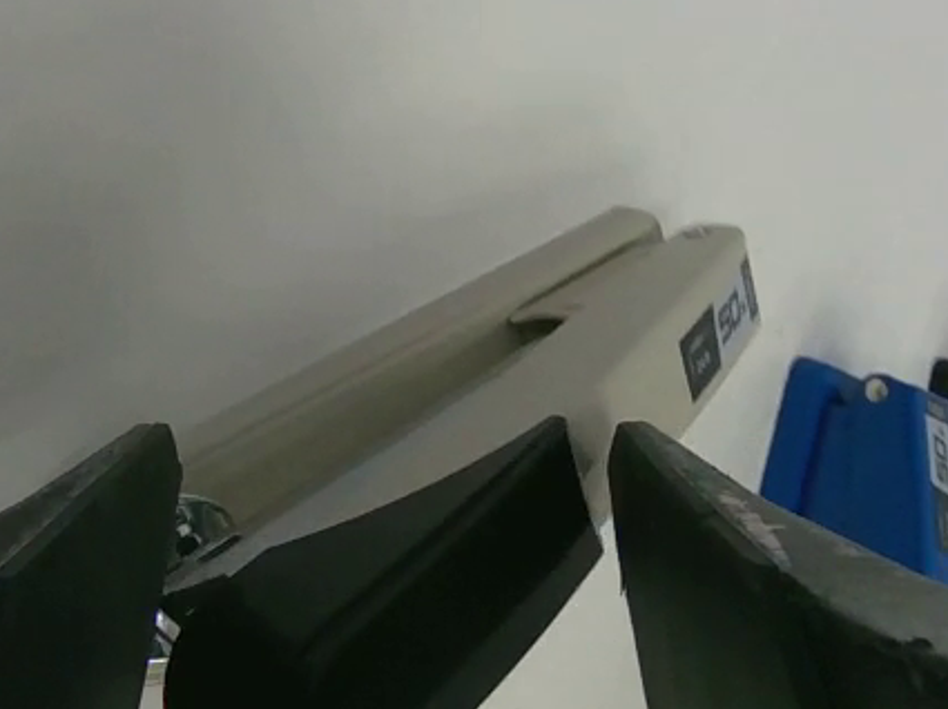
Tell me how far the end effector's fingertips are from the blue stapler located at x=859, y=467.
15.8 centimetres
